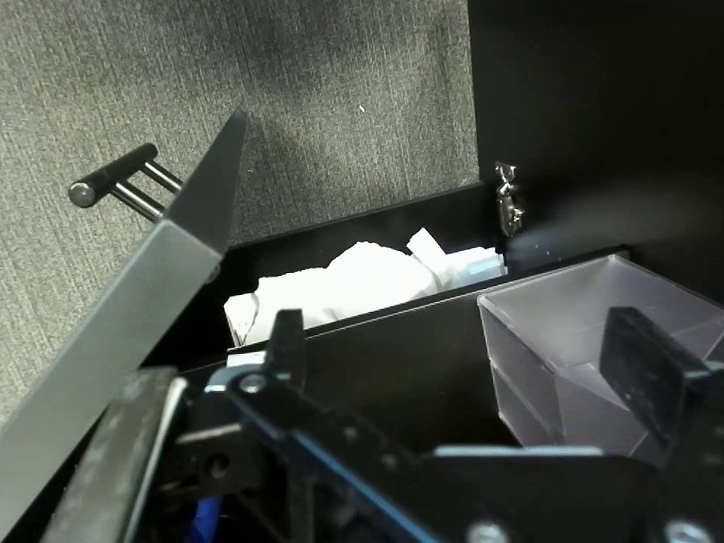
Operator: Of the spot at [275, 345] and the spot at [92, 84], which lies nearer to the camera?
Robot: the spot at [275, 345]
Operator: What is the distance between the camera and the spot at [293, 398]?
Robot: 4.3 inches
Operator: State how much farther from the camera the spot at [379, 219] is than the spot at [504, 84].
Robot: 5.6 inches
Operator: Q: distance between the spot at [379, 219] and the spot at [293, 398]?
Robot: 29.4 inches
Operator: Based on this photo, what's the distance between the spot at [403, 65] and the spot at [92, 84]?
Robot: 19.7 inches
